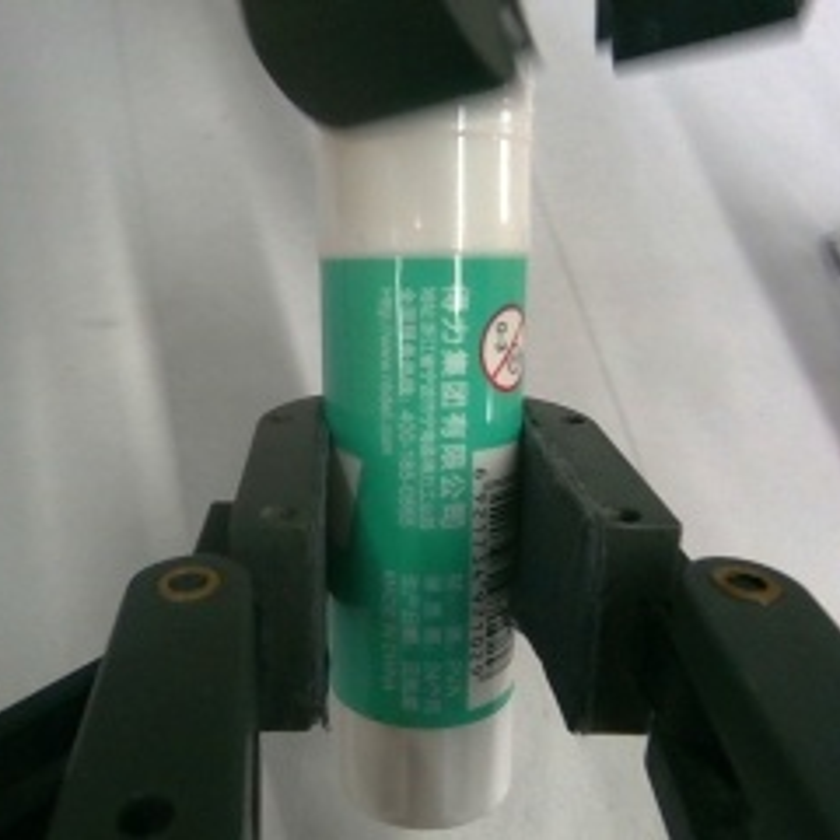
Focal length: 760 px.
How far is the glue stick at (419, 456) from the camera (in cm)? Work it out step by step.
Real size ≈ 1.9 cm
Endpoints: (337, 456), (516, 456)
Apparent size = 516 - 337 = 179 px
Depth = focal length × real size / apparent size = 760 × 1.9 / 179 = 8.1 cm
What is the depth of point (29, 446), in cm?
13.0
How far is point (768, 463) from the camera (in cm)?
16.5
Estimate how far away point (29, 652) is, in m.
0.12
